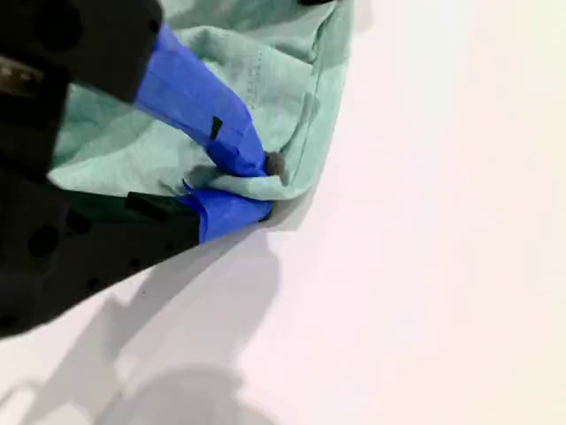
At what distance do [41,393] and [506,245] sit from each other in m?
0.184

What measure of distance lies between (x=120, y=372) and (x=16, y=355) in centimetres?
5.7

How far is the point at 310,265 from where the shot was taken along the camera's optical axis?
141 millimetres

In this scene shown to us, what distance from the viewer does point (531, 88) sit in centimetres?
14.4

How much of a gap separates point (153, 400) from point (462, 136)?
6.05 inches

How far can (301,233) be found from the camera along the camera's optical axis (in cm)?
14.8

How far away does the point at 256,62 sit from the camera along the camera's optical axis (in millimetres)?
157

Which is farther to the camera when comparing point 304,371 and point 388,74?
point 388,74

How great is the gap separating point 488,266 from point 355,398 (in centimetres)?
6.0

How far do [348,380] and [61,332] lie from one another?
12.5 cm

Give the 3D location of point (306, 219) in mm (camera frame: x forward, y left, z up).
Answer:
(151, -1, -6)

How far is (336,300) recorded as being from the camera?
5.17 inches

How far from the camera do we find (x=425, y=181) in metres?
0.141

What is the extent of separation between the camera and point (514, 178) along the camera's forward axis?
5.14 inches

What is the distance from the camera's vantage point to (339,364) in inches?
4.79

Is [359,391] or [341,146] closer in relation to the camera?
[359,391]

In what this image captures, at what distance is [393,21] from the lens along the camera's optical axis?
0.185 m

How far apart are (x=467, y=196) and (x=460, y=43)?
3.13 inches

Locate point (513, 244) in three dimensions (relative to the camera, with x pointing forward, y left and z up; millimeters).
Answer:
(121, -66, -14)

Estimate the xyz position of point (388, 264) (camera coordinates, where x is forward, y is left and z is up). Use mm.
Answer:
(131, -30, -23)
